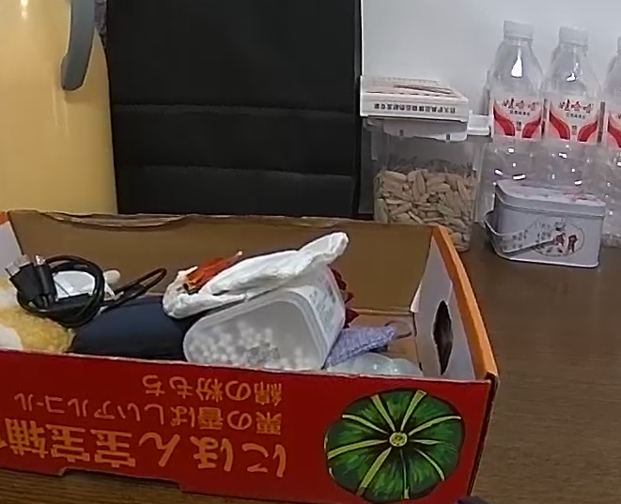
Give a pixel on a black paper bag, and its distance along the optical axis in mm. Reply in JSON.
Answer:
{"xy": [232, 59], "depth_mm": 660}

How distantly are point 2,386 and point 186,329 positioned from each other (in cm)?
9.4

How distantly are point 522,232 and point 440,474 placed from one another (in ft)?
1.308

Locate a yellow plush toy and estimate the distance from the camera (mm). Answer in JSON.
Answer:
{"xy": [3, 317], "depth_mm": 364}

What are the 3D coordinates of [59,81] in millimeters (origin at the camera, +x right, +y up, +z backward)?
(-206, 148, -549)

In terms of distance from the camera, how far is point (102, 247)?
509 mm

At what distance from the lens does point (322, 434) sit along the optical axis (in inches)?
11.25

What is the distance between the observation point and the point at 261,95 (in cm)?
66.4

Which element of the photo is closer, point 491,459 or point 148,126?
point 491,459

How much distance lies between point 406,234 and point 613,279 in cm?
25.6

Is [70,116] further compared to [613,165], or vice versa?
[613,165]

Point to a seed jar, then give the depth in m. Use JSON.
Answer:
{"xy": [425, 176], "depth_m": 0.648}

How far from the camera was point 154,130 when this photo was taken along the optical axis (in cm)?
69.0

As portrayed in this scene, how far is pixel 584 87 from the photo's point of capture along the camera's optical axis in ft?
2.286

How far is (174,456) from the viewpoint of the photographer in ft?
0.969

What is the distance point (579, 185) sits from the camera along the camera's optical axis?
0.698 m

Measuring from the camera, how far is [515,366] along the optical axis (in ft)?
1.463

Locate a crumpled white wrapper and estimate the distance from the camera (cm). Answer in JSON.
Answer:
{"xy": [265, 266], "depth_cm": 31.7}

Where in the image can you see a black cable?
(54, 284)

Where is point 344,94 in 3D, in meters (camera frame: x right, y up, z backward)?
(0.034, 0.149, -0.647)

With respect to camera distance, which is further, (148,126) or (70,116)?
(148,126)

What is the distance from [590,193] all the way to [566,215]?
3.34 inches

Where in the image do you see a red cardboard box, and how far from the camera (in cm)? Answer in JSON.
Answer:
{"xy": [163, 430], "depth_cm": 29.0}
